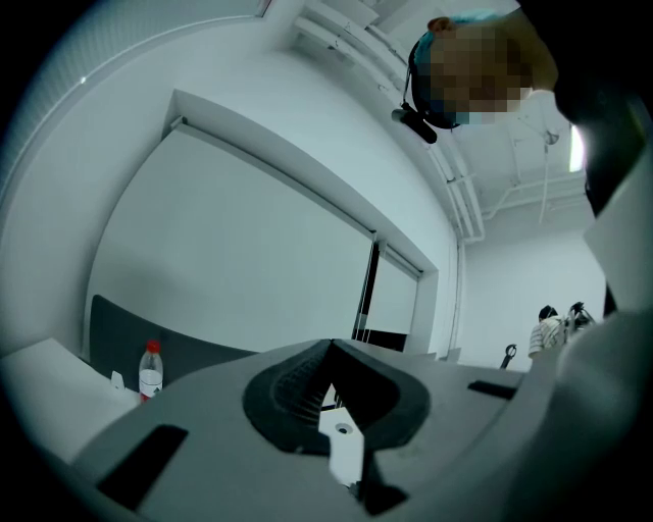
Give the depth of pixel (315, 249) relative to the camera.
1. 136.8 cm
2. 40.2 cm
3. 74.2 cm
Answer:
3.
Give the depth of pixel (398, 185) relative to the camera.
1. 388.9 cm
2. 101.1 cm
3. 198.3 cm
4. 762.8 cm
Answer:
2.
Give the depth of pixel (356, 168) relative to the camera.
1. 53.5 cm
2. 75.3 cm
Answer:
2.
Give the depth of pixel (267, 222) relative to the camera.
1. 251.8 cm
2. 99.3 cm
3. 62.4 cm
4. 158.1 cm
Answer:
3.
